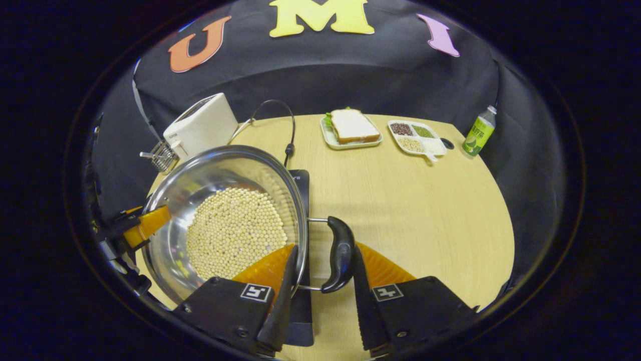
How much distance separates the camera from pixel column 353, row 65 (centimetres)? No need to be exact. Pixel column 353, row 65 sits about 40 cm away.
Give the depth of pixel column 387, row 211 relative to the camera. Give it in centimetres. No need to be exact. 27 cm from the camera.
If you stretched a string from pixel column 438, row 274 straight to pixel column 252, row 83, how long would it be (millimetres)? 789 mm or so.
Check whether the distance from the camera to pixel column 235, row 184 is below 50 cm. yes
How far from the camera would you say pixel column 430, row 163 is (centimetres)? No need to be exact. Somewhere near 34 cm.
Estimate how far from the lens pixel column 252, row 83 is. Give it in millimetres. 430 mm, roughly.
